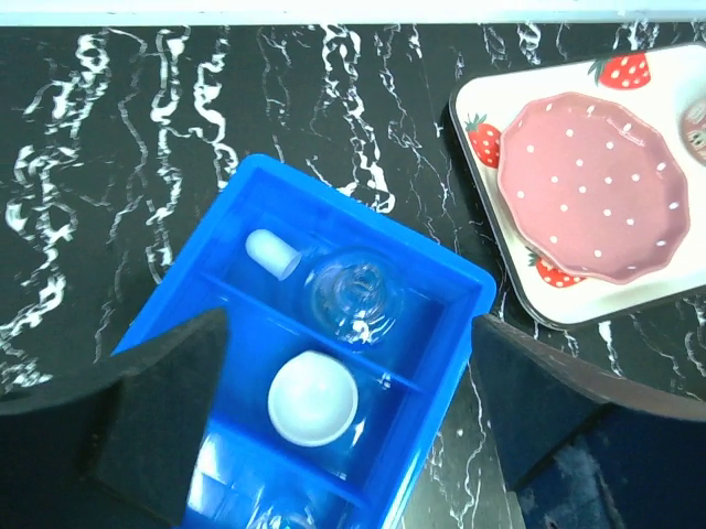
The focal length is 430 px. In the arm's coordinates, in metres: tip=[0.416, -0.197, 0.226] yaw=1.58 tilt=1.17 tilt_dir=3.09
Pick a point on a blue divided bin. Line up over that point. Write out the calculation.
Blue divided bin: at (254, 478)
Where the gripper would land: (318, 366)
Offset right in the picture ≈ -0.044 m
Offset up in the picture ≈ -0.081 m
Picture right, in the arm's axes = (cos(yaw), sin(yaw)) = (cos(1.58), sin(1.58)) = (-0.009, 1.000)
Picture up, in the arm's axes = (-sin(yaw), cos(yaw)) = (-1.000, -0.009)
Move = offset right × picture right + offset up × picture up = -0.044 × (-0.009, 1.000) + (-0.081) × (-1.000, -0.009) = (0.081, -0.043) m
Target = tip + move = (0.416, -0.197) + (0.081, -0.043) = (0.497, -0.240) m
Length of the move = √(0.081² + (-0.043)²) = 0.092 m
Lined up already (within 0.02 m)? 0.092 ≥ 0.02, so no
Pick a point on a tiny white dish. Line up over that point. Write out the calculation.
Tiny white dish: at (312, 399)
Where the gripper would land: (318, 366)
Offset right in the picture ≈ -0.004 m
Offset up in the picture ≈ -0.024 m
Picture right, in the arm's axes = (cos(yaw), sin(yaw)) = (cos(1.58), sin(1.58)) = (-0.009, 1.000)
Picture up, in the arm's axes = (-sin(yaw), cos(yaw)) = (-1.000, -0.009)
Move = offset right × picture right + offset up × picture up = -0.004 × (-0.009, 1.000) + (-0.024) × (-1.000, -0.009) = (0.024, -0.004) m
Target = tip + move = (0.416, -0.197) + (0.024, -0.004) = (0.440, -0.201) m
Length of the move = √(0.024² + (-0.004)²) = 0.024 m
Lined up already (within 0.02 m)? 0.024 ≥ 0.02, so no
